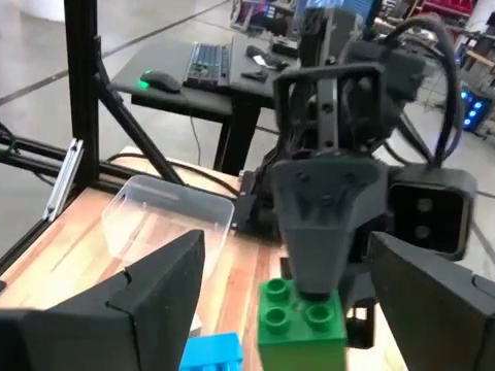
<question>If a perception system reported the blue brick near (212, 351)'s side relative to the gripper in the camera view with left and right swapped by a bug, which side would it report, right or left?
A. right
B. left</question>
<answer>A</answer>
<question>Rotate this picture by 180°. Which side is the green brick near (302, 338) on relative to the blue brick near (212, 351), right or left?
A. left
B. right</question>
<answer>A</answer>
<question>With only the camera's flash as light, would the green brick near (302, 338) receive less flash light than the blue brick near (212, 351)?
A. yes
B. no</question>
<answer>B</answer>
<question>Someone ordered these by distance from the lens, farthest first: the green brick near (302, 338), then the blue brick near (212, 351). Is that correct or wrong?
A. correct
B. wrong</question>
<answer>B</answer>
